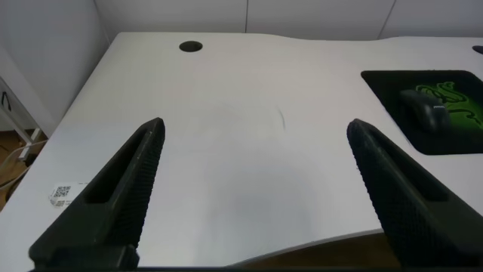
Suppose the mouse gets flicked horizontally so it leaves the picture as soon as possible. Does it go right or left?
Right
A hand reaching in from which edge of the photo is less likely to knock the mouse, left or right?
Left
